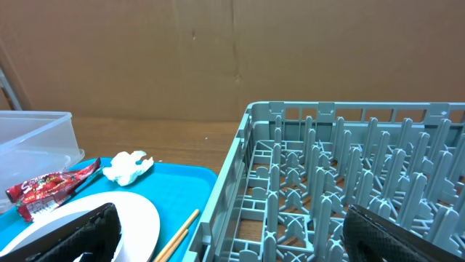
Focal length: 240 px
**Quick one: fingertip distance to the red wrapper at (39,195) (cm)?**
39.7 cm.

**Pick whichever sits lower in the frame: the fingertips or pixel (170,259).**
Pixel (170,259).

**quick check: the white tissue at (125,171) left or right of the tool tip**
Left.

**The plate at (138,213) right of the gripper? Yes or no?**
No.

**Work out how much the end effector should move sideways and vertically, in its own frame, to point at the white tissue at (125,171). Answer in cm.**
18.4 cm to the left, then 16.3 cm down.

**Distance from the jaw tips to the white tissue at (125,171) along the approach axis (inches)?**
10.5 in.

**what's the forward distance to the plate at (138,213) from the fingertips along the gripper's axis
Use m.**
0.177 m.

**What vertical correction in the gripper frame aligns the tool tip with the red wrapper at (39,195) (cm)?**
16.8 cm down.

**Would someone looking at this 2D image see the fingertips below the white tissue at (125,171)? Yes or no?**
Yes.

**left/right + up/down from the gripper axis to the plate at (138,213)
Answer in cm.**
12.9 cm to the left, then 17.0 cm down.

